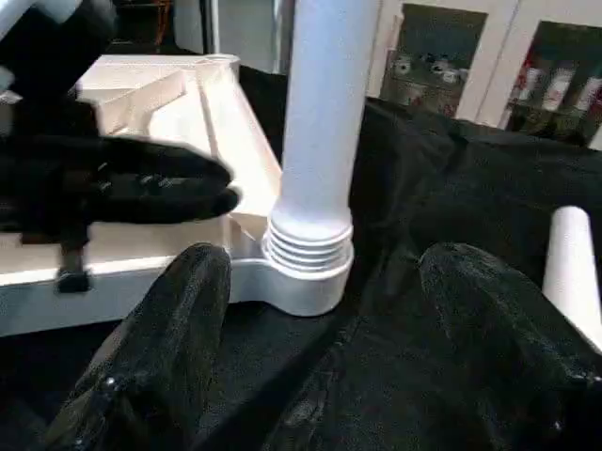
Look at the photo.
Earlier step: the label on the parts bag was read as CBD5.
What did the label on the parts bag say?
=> It said CBD5.
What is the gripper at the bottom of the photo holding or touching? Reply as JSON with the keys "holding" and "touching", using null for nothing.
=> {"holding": null, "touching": null}
nearer the camera? the surface at 464,330 or the surface at 316,194
=> surface at 464,330
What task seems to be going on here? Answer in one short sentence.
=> Robot arms seem to be putting together a piece of white plastic furniture by fitting its legs.
Which one is closer up, the surface at 86,349 or the surface at 502,427?
=> surface at 502,427
how far is it the surface at 263,300 to the socket near 305,273
In centimeters, please.
=> 4
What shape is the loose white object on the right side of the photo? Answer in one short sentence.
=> It is a long, straight cylinder.
